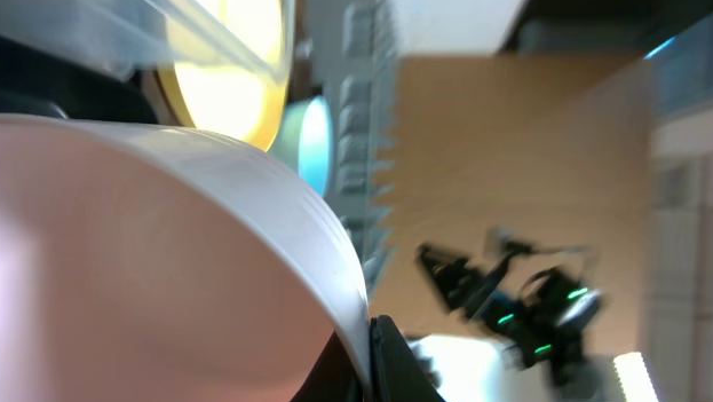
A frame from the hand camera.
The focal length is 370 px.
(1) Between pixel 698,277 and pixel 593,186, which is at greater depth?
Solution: Pixel 698,277 is the farther one.
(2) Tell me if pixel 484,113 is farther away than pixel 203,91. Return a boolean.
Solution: true
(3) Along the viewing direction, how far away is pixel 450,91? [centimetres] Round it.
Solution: I'd estimate 104 cm.
